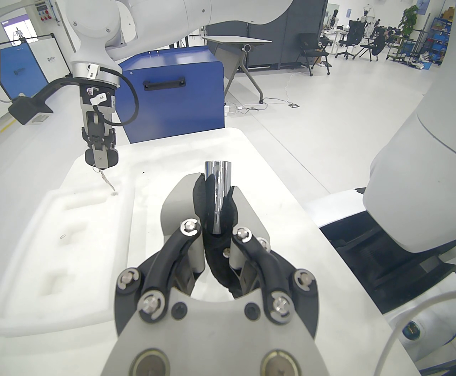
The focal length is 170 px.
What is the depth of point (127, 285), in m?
0.07
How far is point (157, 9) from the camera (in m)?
0.24
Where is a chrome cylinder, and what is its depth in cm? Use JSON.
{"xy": [217, 171], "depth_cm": 12.2}
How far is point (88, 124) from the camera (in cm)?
28.0
